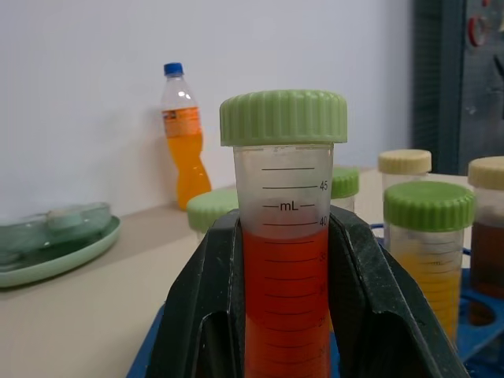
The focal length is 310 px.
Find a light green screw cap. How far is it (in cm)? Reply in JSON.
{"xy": [268, 117], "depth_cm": 6.9}
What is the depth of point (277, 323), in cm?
8.3
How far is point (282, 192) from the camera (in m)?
0.075
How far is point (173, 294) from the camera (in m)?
0.063
